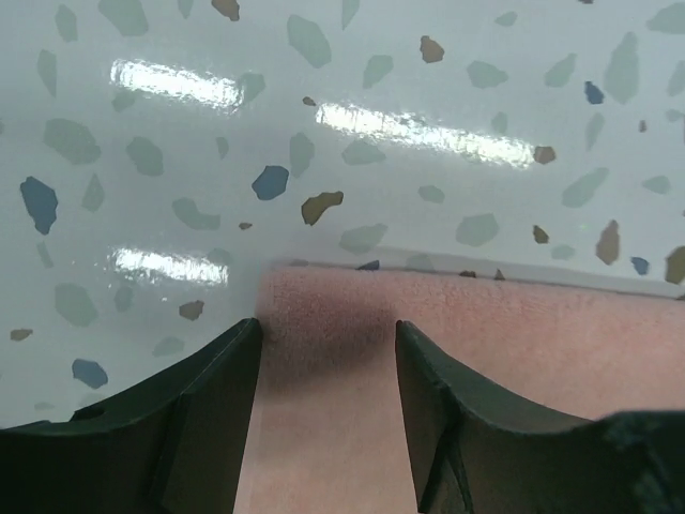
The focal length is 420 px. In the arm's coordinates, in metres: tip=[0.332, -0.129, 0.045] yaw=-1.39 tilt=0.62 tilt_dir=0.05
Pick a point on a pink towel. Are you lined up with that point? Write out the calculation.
Pink towel: pixel (591, 353)
Where the gripper would land if lowered vertically: (323, 305)
Offset right in the picture ≈ 0.123 m
Offset up in the picture ≈ -0.027 m
Picture right, in the arm's axes = (cos(yaw), sin(yaw)) = (cos(-1.39), sin(-1.39)) = (0.180, -0.984)
Picture up, in the arm's axes = (-sin(yaw), cos(yaw)) = (0.984, 0.180)
Move = offset right × picture right + offset up × picture up = 0.123 × (0.180, -0.984) + (-0.027) × (0.984, 0.180) = (-0.004, -0.126) m
Goal = tip + move = (0.332, -0.129) + (-0.004, -0.126) = (0.328, -0.255) m
Distance to move = √((-0.004)² + (-0.126)²) = 0.126 m
Lined up (within 0.02 m)? 0.126 ≥ 0.02, so no
